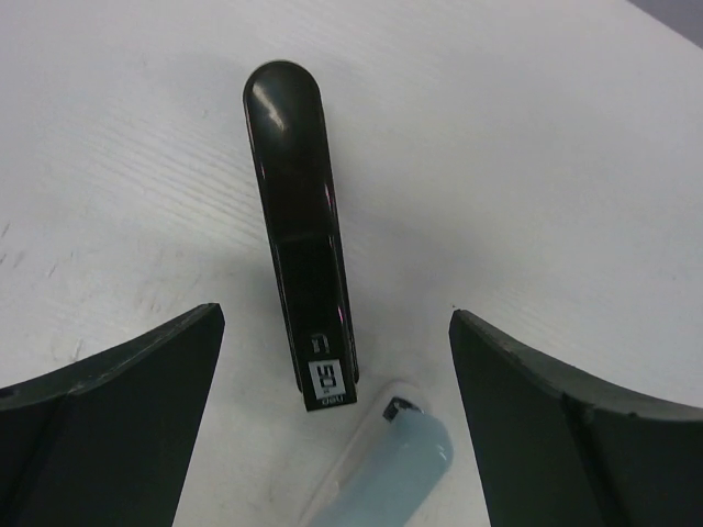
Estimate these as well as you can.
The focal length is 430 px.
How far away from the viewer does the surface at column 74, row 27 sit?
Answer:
about 192 mm
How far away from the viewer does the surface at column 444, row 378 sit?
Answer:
about 231 mm
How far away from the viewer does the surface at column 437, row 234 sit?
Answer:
about 220 mm
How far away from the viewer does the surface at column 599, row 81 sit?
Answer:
about 219 mm
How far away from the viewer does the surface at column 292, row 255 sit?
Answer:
about 166 mm
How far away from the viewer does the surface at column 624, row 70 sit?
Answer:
about 219 mm
